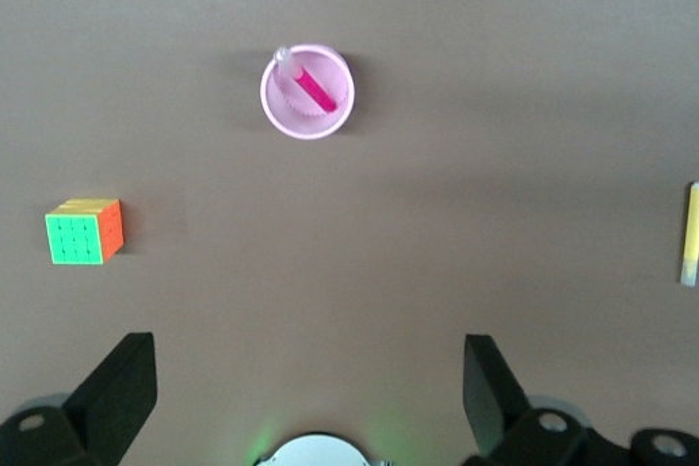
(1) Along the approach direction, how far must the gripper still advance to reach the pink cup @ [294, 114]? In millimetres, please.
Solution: 424 millimetres
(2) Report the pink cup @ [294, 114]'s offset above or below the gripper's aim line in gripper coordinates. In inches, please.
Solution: up by 3.3 inches
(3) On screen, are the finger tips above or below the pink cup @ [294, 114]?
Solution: below
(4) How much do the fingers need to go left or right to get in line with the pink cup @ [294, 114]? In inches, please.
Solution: left by 1.7 inches
